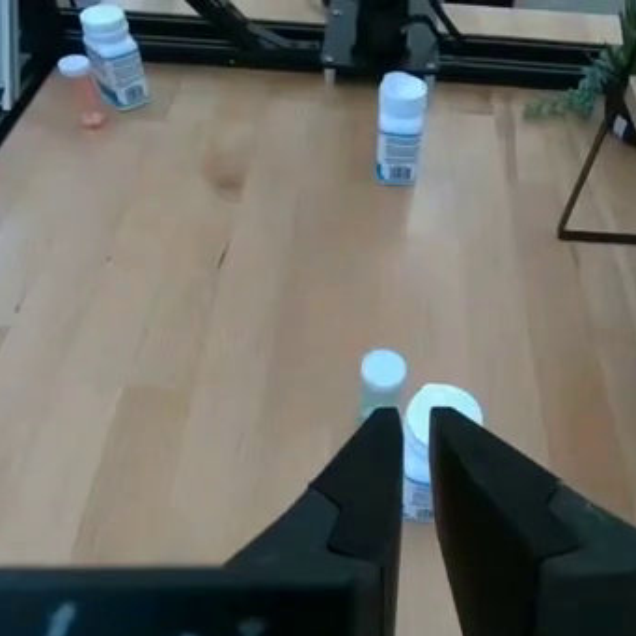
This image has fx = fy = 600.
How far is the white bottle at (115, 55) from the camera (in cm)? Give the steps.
Physical size ≈ 4.4 cm
Endpoints: (92, 64), (136, 48)
Size in pixels = √((136 − 92)² + (64 − 48)²) = 47 px
Distance = focal length × physical size ÷ size in pixels = 600 × 4.4 ÷ 47 = 56.2 cm
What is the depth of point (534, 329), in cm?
45.4
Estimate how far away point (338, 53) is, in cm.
64.3
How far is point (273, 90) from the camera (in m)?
0.638
